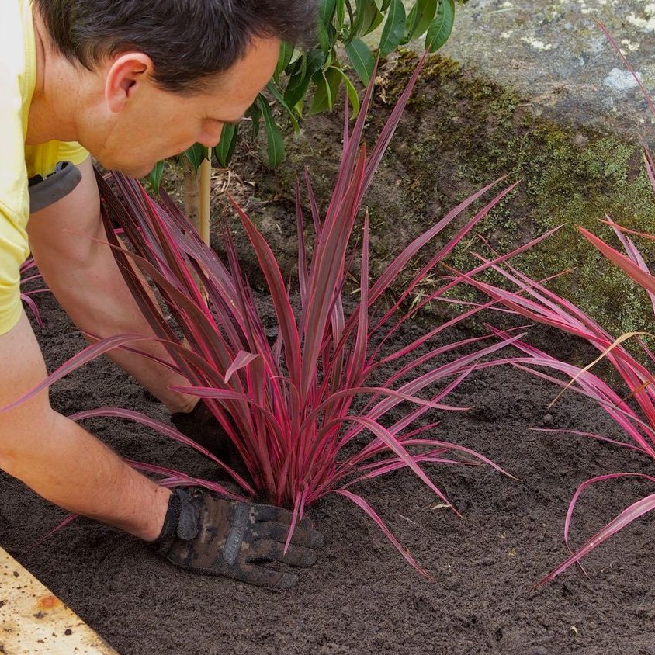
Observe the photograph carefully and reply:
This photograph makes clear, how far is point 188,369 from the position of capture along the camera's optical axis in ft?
4.81

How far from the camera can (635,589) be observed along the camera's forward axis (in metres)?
1.39

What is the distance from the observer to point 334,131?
2.27 m

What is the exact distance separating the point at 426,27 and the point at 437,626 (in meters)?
1.14

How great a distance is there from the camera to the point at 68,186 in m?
1.52

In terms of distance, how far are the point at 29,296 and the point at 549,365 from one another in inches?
61.0

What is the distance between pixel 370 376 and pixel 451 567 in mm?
574

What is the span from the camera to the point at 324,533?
154cm

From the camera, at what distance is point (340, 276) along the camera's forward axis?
1.40m

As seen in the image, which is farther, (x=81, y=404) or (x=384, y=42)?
(x=81, y=404)

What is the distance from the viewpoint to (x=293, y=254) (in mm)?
2276

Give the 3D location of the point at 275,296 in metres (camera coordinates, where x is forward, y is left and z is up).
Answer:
(1.29, 0.08, 0.05)

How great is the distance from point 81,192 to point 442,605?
1.00 metres

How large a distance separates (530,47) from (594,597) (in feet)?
4.82

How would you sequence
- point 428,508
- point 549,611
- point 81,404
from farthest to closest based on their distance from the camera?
point 81,404
point 428,508
point 549,611

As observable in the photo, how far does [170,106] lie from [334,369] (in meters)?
0.55

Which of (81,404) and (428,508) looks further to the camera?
(81,404)

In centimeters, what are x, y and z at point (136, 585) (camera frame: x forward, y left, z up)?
(139, 32, -43)

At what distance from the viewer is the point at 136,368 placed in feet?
5.58

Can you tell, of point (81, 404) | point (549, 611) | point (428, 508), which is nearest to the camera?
point (549, 611)

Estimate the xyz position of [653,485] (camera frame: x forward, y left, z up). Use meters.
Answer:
(1.64, -0.66, -0.32)

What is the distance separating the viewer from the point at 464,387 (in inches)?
75.7
